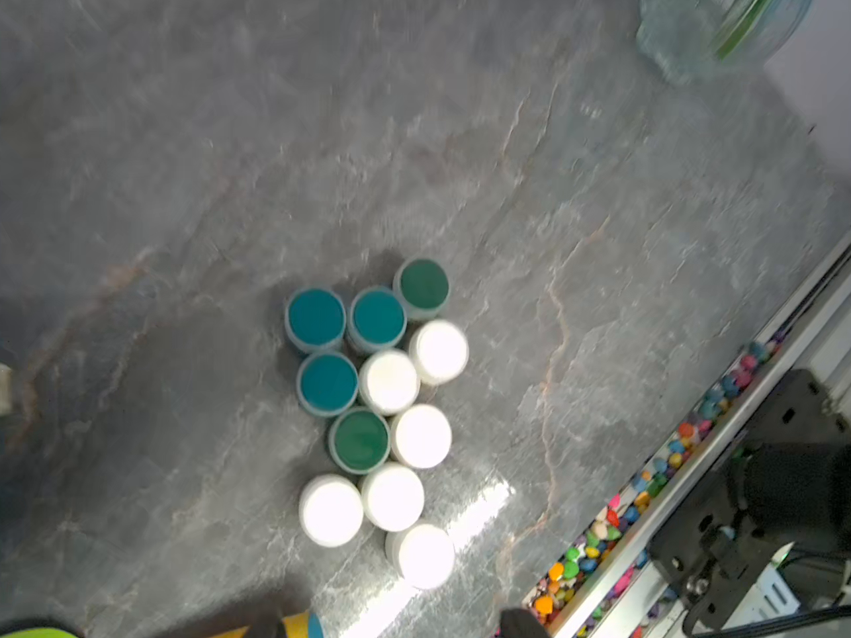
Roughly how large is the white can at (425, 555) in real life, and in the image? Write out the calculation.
True size ≈ 3.4 cm
Endpoints: (394, 567), (453, 546)
Size in pixels = √((453 − 394)² + (567 − 546)²) = 63 px
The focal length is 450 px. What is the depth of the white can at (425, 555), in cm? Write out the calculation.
Distance from the camera = focal length × true size / size in pixels = 450 × 3.4 / 63 = 24.3 cm
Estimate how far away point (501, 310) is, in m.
0.302
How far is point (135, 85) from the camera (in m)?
0.266
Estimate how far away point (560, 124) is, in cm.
32.9
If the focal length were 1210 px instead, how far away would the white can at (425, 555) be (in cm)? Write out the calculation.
Distance from the camera = focal length × true size / size in pixels = 1210 × 3.4 / 63 = 65.3 cm
